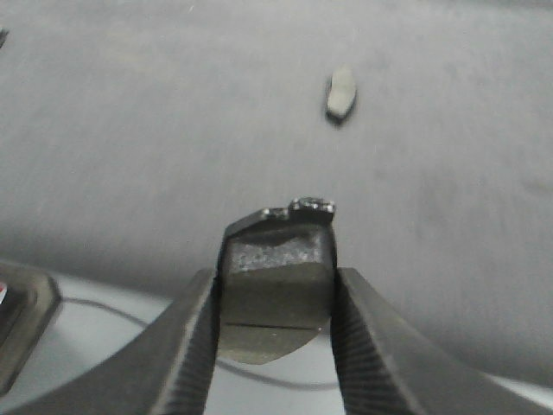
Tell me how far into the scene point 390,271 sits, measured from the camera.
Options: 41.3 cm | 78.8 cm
41.3 cm
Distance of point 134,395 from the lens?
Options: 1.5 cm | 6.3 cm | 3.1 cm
6.3 cm
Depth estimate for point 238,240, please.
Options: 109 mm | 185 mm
109 mm
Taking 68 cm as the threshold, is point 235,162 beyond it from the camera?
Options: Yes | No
No
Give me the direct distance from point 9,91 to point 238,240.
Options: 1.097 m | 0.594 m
0.594 m
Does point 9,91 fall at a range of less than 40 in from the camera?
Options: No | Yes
Yes
